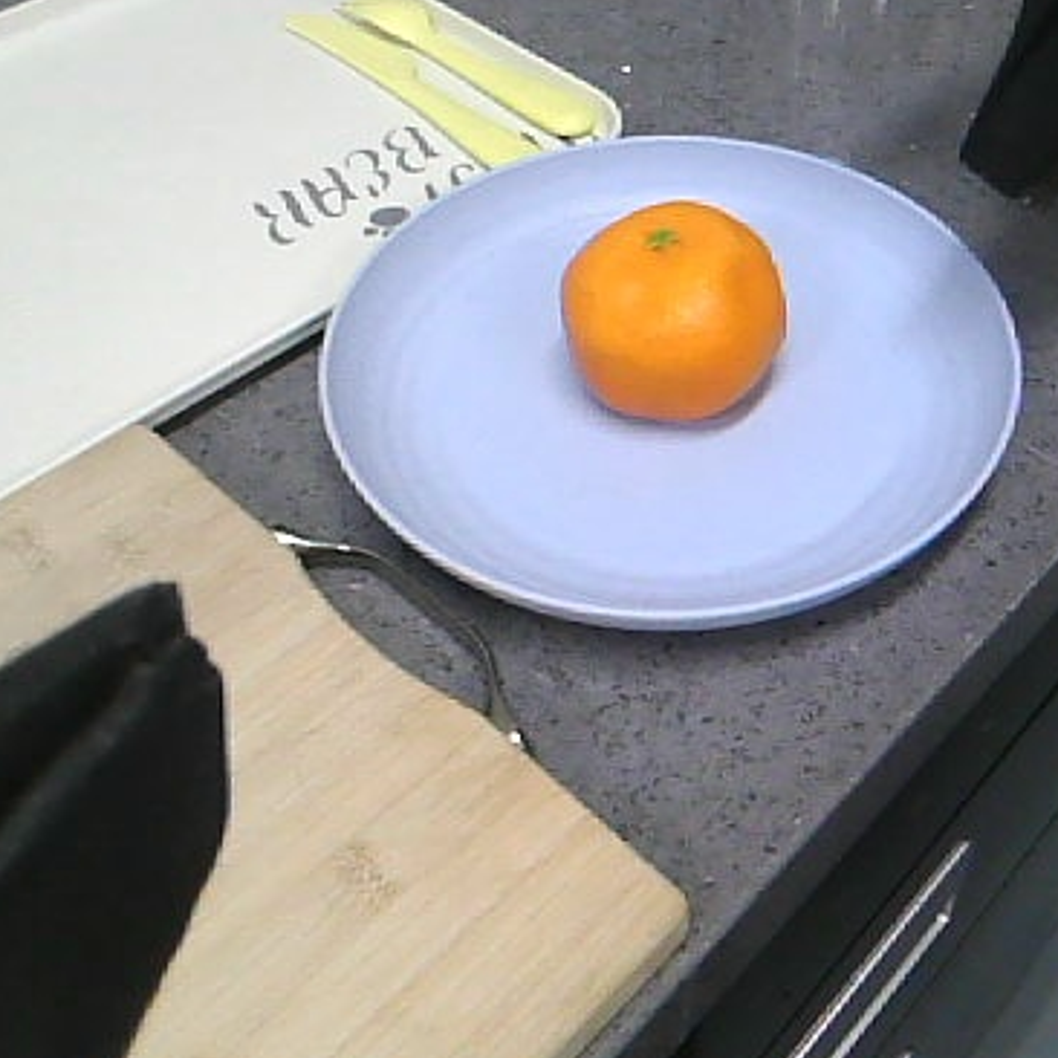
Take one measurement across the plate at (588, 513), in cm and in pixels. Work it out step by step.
Actual span ~ 22.0 cm
Edge pixels: (322, 383), (1018, 383)
Span in the image = 1018 - 322 = 696 px
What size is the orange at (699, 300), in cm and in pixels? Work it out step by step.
Actual span ~ 7.1 cm
Edge pixels: (576, 362), (775, 263)
Span in the image = sqrt((775 - 576)**2 + (362 - 263)**2) = 222 px
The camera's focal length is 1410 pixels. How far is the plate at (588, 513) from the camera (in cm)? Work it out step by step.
Depth = focal length * actual span / span in the image = 1410 * 22.0 / 696 = 44.6 cm
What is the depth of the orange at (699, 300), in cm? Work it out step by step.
Depth = focal length * actual span / span in the image = 1410 * 7.1 / 222 = 45.1 cm
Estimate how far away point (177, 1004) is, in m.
0.320
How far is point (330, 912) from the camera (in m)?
0.335
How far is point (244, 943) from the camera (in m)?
0.330
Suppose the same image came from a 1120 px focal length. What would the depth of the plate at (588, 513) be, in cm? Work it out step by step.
Depth = focal length * actual span / span in the image = 1120 * 22.0 / 696 = 35.4 cm
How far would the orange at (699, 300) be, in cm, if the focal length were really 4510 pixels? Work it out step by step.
Depth = focal length * actual span / span in the image = 4510 * 7.1 / 222 = 144.2 cm
